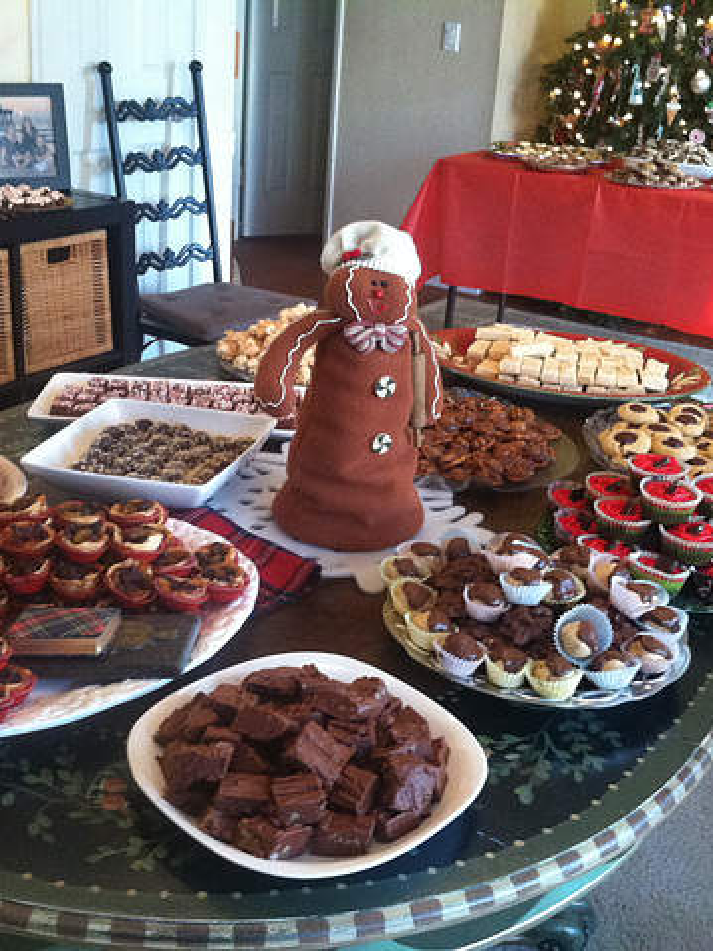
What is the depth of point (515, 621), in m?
1.11
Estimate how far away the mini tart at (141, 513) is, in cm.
121.9
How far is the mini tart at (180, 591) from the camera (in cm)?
111.0
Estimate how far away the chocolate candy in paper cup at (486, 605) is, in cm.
111.5
